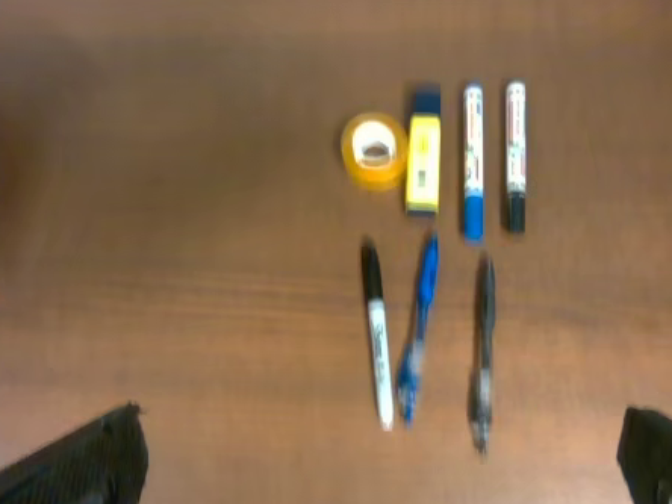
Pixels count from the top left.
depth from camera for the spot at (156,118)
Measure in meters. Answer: approximately 0.462 m
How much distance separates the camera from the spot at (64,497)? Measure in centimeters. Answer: approximately 7.6 cm
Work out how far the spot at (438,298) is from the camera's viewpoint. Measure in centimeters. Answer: approximately 37.5 cm
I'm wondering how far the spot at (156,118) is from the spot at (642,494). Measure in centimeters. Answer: approximately 46.6 cm
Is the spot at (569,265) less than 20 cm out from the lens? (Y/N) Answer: N
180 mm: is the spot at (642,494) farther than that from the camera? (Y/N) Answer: N
